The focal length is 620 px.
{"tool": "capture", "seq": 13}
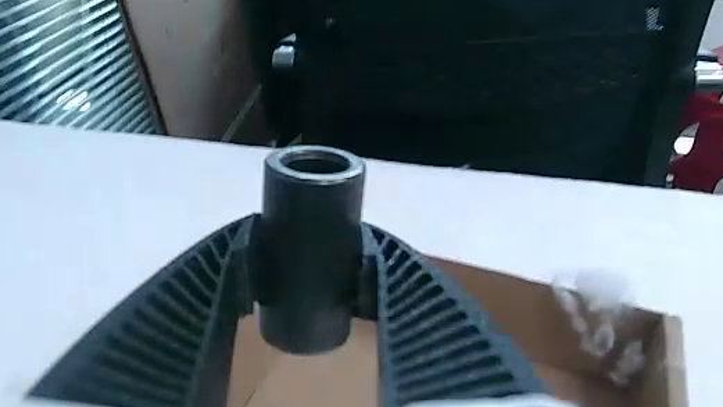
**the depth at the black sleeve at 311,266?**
119 mm

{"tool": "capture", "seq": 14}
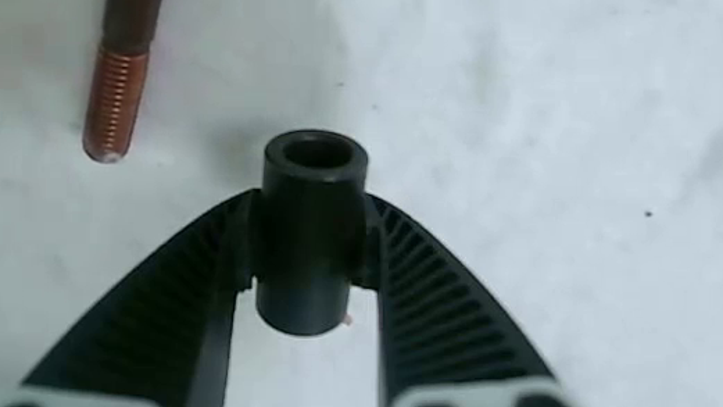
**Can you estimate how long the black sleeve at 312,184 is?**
42 mm

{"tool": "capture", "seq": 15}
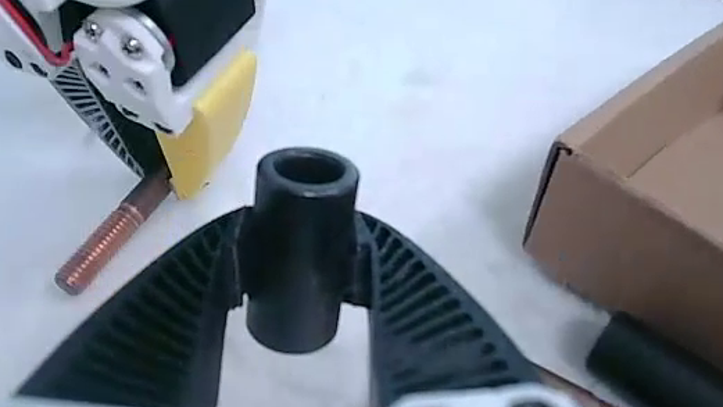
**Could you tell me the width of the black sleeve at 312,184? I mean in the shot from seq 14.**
20 mm

